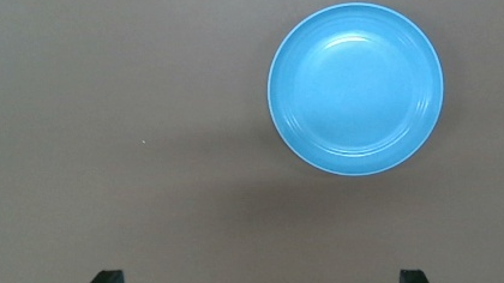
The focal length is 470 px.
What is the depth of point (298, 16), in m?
0.536
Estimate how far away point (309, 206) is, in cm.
57.3
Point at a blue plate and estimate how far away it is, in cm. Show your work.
Position in the image: (354, 80)
Endpoints: (268, 88), (442, 88)
Apparent size = 442 - 268 = 174 px
True size ≈ 19.6 cm
Distance = focal length * true size / apparent size = 470 * 19.6 / 174 = 52.9 cm
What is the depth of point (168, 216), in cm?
57.9
